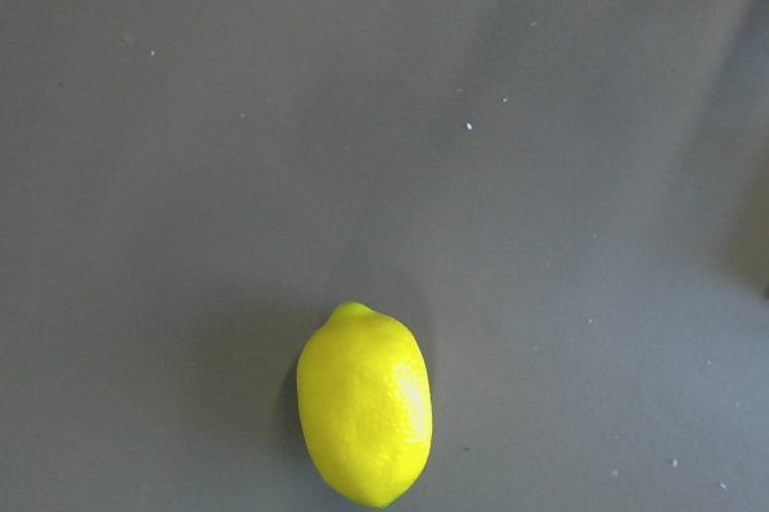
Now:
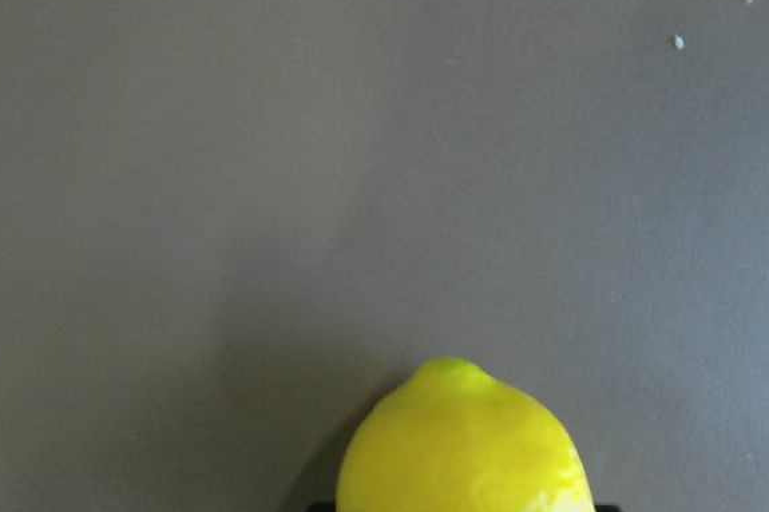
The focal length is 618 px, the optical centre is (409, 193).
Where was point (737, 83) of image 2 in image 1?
[505, 144]
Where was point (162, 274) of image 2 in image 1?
[204, 272]
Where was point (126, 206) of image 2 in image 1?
[182, 237]
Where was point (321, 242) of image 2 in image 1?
[287, 248]
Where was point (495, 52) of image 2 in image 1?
[372, 139]
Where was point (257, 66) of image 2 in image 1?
[246, 157]
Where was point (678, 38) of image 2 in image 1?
[470, 123]
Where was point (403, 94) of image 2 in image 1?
[325, 165]
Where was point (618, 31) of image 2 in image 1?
[437, 122]
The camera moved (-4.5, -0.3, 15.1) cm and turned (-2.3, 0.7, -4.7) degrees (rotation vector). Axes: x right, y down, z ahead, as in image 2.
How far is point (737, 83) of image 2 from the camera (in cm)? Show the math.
In image 1: (505, 144)
Lens distortion: small
Without the rotation = (505, 144) rotated by (2.3, -0.7, 4.7) degrees = (502, 127)
Shift in x = 502 - 737 = -235 px
Pixels from centre = 502 - 409 = 93 px
Depth = (focal length × move right - pixels from centre × move ahead) / shift = (618 × (-4.5) - 93 × 15.1) / (-235) = (-2781 - 1404.3) / (-235) = -4185.3 / (-235) = 17.8 cm
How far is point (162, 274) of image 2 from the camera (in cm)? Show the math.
In image 1: (204, 272)
Lens distortion: small
Without the rotation = (204, 272) rotated by (2.3, -0.7, 4.7) degrees = (192, 230)
Shift in y = 230 - 274 = -44 px
Pixels from centre = 230 - 193 = 37 px
Depth = (focal length × move down - pixels from centre × move ahead) / shift = (618 × (-0.3) - 37 × 15.1) / (-44) = (-185.4 - 558.7) / (-44) = -744.1 / (-44) = 16.9 cm
